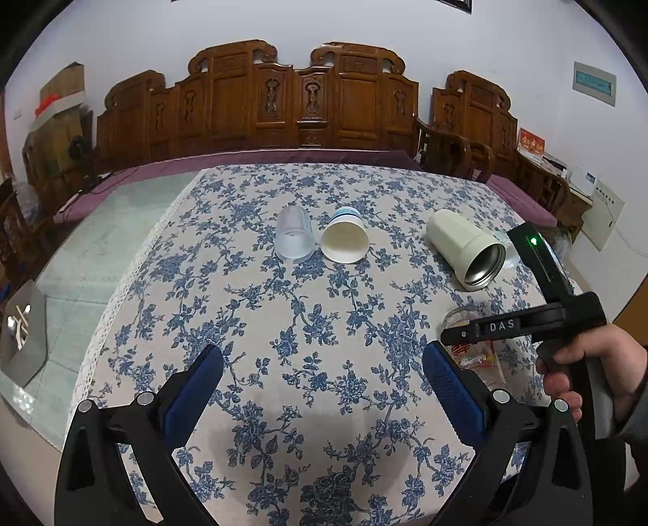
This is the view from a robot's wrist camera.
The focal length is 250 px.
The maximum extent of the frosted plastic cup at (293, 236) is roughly 9 centimeters.
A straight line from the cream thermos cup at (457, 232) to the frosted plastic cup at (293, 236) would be 25 centimeters long.
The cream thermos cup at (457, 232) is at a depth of 34 centimeters.
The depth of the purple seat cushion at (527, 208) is 87 centimeters.
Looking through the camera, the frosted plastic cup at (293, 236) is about 36 centimeters away.
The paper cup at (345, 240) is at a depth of 36 centimeters.
